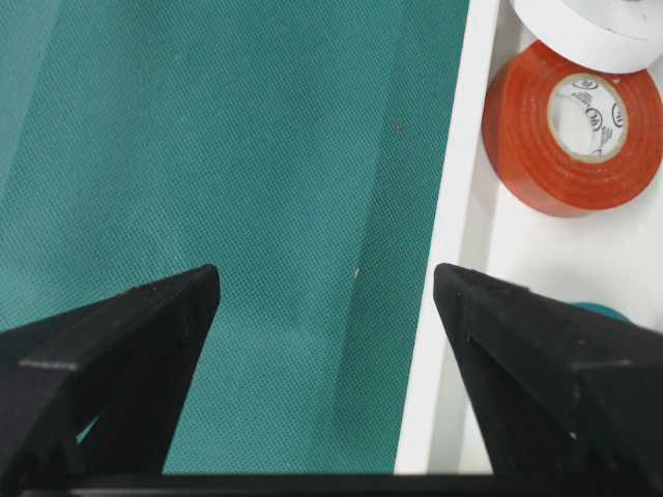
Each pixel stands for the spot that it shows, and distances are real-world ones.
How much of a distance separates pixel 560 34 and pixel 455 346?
159mm

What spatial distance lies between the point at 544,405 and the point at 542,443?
2.5 cm

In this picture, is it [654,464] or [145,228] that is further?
[145,228]

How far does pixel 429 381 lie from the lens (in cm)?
21.4

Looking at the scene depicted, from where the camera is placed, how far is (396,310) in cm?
25.9

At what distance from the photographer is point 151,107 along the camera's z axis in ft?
0.799

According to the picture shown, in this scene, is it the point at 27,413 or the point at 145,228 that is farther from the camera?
the point at 145,228

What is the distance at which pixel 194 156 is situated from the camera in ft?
0.806

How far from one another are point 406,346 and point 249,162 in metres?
0.092

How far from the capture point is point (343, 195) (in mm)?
259

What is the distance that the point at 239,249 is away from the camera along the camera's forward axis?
0.808 ft

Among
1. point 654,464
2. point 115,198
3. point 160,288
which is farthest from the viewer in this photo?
point 115,198

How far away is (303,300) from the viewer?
0.821 ft

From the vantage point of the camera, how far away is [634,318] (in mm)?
283

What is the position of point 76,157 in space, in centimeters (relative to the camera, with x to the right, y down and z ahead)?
(-8.7, -3.5, 23.5)

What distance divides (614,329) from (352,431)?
16.2cm

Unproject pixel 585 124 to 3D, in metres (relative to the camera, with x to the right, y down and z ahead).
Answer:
(0.108, -0.056, 0.281)

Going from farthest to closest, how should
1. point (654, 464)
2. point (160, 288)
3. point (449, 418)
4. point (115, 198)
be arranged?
point (449, 418) → point (115, 198) → point (160, 288) → point (654, 464)

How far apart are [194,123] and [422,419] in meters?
0.132

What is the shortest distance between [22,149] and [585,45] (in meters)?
0.206

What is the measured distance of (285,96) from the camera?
0.844 ft

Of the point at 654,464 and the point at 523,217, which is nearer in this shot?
the point at 654,464

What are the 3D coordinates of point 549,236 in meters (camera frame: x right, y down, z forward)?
(0.092, -0.009, 0.277)
